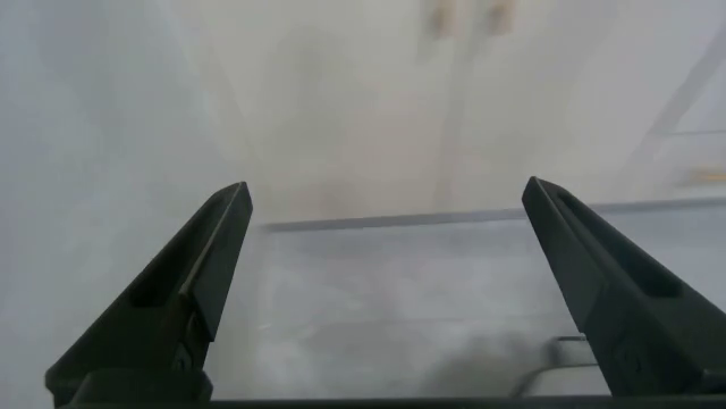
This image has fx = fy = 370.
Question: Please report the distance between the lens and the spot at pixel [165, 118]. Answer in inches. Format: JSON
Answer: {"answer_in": 20.2}

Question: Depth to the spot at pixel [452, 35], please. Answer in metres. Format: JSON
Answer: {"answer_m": 0.550}

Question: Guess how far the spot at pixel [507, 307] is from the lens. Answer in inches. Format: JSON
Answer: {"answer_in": 33.6}

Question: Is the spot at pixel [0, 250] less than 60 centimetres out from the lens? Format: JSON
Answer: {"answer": true}

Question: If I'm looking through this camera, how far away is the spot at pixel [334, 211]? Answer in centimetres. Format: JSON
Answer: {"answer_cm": 87.1}

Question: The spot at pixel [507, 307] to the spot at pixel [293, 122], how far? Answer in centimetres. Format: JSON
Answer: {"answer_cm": 62.8}

